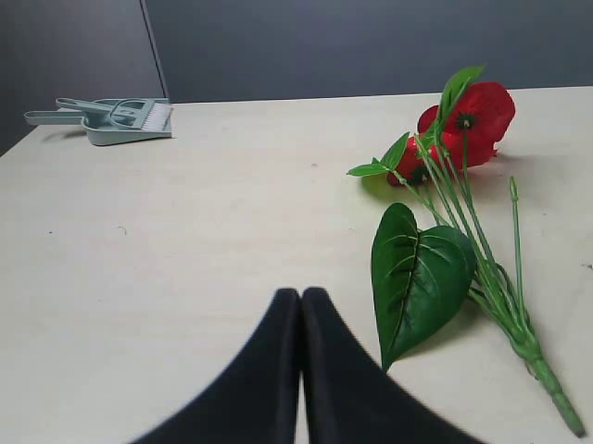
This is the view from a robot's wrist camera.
**Say how much deeper point column 285, row 67 sits than point column 536, row 228.**
42.5 cm.

**How far does point column 586, row 305 lie from the point of view of this shot?**
32.9 cm.

**For point column 32, row 377 and point column 386, row 21, which is farther from the camera?**
Point column 386, row 21.

**Find the distance between point column 54, row 171 and the camera.**
52.2 cm.

**How much distance separates the camera from point column 346, row 218?**
42.5 cm.

**What's the length of the vector from point column 54, row 171 to point column 586, row 305?**
52.9 cm.

